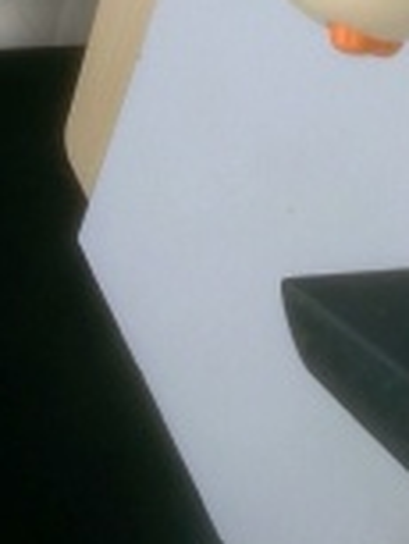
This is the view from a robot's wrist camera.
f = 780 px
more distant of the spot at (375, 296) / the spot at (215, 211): spot at (215, 211)
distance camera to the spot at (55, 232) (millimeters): 1325
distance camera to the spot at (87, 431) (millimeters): 1127
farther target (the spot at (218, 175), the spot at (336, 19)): spot at (218, 175)
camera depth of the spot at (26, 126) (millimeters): 1341
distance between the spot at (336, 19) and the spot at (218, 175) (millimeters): 253
